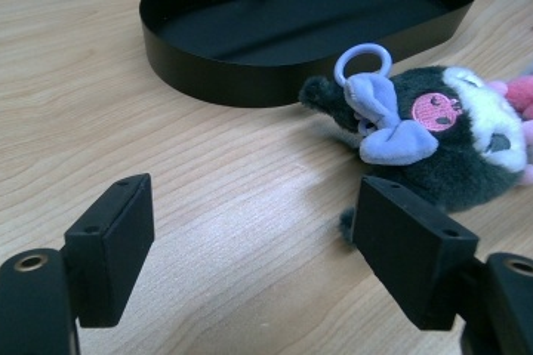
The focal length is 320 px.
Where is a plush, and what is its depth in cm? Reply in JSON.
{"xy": [441, 141], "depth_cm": 13.2}
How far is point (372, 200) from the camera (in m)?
0.087
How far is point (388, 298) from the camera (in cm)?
13.3
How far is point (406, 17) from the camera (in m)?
0.287
